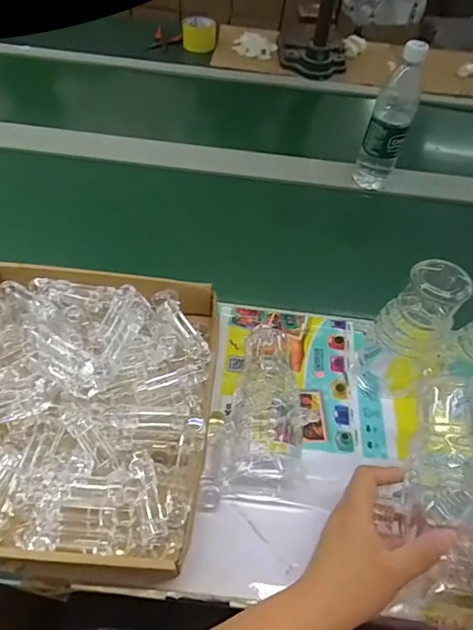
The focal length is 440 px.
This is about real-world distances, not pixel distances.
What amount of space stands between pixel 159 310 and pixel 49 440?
0.173 meters

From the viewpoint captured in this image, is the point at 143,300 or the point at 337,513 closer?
the point at 337,513

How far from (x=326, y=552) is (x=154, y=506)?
155mm

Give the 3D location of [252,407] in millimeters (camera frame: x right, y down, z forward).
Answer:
(17, 97, 458)

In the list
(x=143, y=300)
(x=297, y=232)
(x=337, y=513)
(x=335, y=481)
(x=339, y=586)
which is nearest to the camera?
(x=339, y=586)

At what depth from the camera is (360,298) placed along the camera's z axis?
84.9 centimetres

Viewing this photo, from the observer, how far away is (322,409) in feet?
1.663

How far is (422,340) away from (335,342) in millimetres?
140

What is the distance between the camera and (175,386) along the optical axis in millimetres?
476

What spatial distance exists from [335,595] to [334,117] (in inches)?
45.51

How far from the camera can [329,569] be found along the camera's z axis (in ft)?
1.074

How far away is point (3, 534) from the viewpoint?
1.293 ft

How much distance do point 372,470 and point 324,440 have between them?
0.376ft

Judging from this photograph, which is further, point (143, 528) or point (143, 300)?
point (143, 300)

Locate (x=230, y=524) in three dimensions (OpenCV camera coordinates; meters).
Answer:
(-0.005, 0.202, 0.423)

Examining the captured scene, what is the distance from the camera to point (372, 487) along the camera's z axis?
14.28 inches

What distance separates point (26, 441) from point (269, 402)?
0.795 ft

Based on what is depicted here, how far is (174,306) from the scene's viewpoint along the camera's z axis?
19.85 inches

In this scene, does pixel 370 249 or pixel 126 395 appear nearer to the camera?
pixel 126 395

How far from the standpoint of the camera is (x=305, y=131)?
51.22 inches

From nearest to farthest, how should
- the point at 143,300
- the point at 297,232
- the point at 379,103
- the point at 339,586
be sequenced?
the point at 339,586, the point at 143,300, the point at 379,103, the point at 297,232

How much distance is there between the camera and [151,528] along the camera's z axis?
384 millimetres

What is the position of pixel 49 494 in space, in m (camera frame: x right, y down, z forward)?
(-0.163, 0.156, 0.382)
